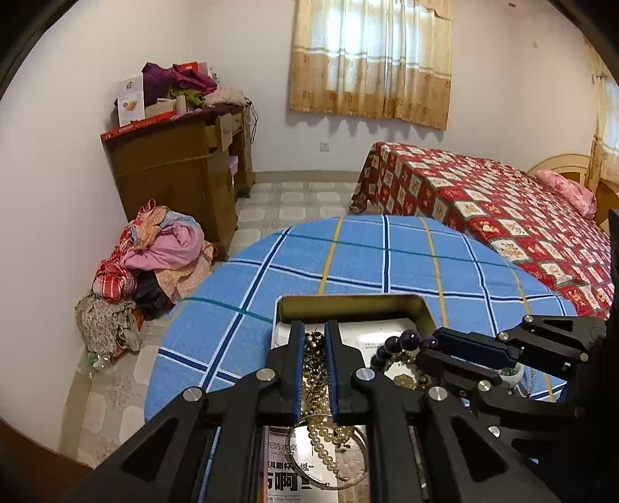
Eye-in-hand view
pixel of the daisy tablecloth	Can't see any daisy tablecloth
